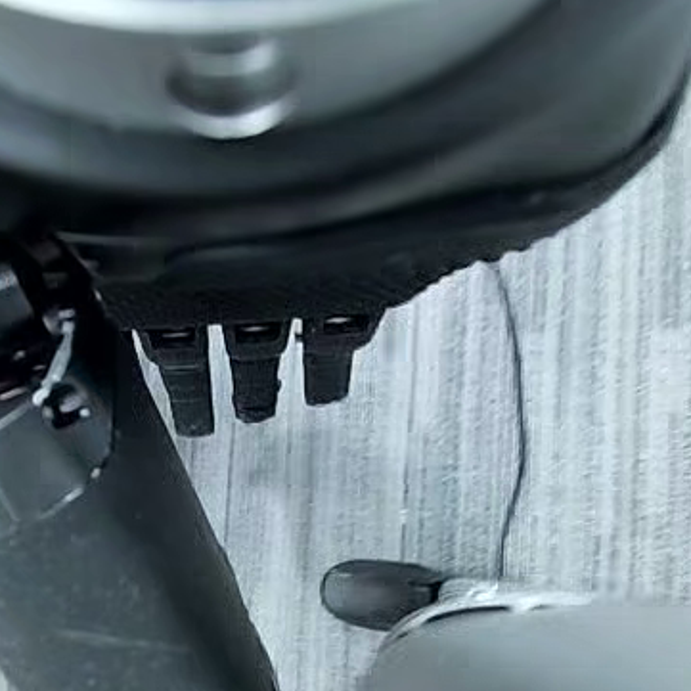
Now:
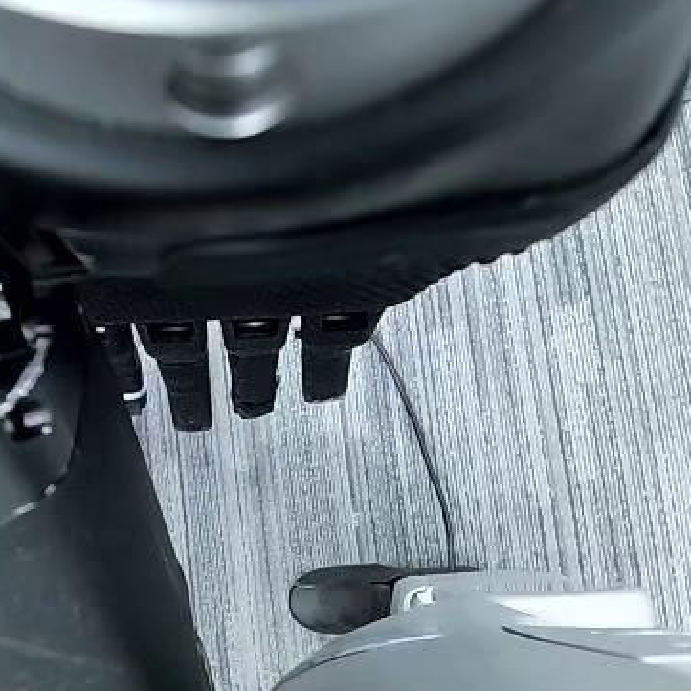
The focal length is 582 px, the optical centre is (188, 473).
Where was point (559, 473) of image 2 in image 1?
[627, 502]
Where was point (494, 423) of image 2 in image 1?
[567, 441]
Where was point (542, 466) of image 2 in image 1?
[611, 491]
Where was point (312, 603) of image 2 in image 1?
[345, 592]
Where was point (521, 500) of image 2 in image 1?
[581, 523]
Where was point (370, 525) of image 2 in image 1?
[417, 525]
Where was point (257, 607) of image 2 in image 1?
[287, 587]
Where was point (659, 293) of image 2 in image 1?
out of view
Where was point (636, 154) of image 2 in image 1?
on the gripper
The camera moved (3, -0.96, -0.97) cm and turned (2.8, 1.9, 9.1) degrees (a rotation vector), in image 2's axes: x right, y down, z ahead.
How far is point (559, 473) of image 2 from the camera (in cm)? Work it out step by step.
Match in image 1: (627, 502)
Lens distortion: small
Corrected for the turn = (627, 502) rotated by (-2.8, -1.9, -9.1) degrees = (599, 463)
Disparity in x = 599 − 559 = 40 px
Pixels from centre = 599 − 188 = 411 px
Depth = (focal length × move right − pixels from centre × move ahead) / disparity = (582 × 3 − 411 × (-0.97)) / 40 = (1746 − (-398.67)) / 40 = 2144.67 / 40 = 53.6 cm
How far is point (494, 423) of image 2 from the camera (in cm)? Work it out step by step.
Match in image 1: (567, 441)
Lens distortion: small
Corrected for the turn = (567, 441) rotated by (-2.8, -1.9, -9.1) degrees = (531, 413)
Disparity in x = 531 − 494 = 37 px
Pixels from centre = 531 − 188 = 343 px
Depth = (focal length × move right − pixels from centre × move ahead) / disparity = (582 × 3 − 343 × (-0.97)) / 37 = (1746 − (-332.71)) / 37 = 2078.71 / 37 = 56.2 cm
